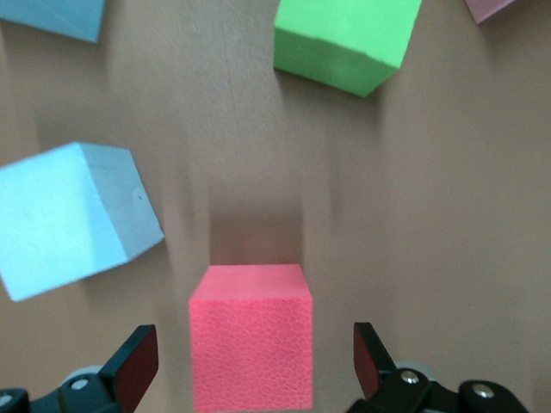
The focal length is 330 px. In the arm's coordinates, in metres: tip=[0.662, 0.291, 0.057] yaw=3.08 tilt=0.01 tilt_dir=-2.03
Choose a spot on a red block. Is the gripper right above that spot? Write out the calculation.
Red block: pixel (250, 335)
Spot straight below the gripper: (255, 329)
Error right in the picture ~ -0.003 m
Error up in the picture ~ -0.001 m
Picture right, in the arm's axes = (cos(yaw), sin(yaw)) = (cos(3.08), sin(3.08)) = (-0.998, 0.062)
Picture up, in the arm's axes = (-sin(yaw), cos(yaw)) = (-0.062, -0.998)
Move = error right * picture right + error up * picture up = -0.003 * (-0.998, 0.062) + (-0.001) * (-0.062, -0.998) = (0.003, 0.001) m
Goal = tip + move = (0.662, 0.291) + (0.003, 0.001) = (0.665, 0.292) m
Length of the move = sqrt(0.003**2 + 0.001**2) = 0.003 m
Lined up (within 0.02 m)? 0.003 < 0.02, so yes
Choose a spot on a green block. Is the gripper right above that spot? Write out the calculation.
Green block: pixel (344, 39)
Spot straight below the gripper: (255, 329)
Error right in the picture ~ 0.044 m
Error up in the picture ~ 0.138 m
Picture right, in the arm's axes = (cos(yaw), sin(yaw)) = (cos(3.08), sin(3.08)) = (-0.998, 0.062)
Picture up, in the arm's axes = (-sin(yaw), cos(yaw)) = (-0.062, -0.998)
Move = error right * picture right + error up * picture up = 0.044 * (-0.998, 0.062) + 0.138 * (-0.062, -0.998) = (-0.052, -0.135) m
Goal = tip + move = (0.662, 0.291) + (-0.052, -0.135) = (0.610, 0.156) m
Length of the move = sqrt((-0.052)**2 + (-0.135)**2) = 0.145 m
Lined up (within 0.02 m)? 0.145 >= 0.02, so no
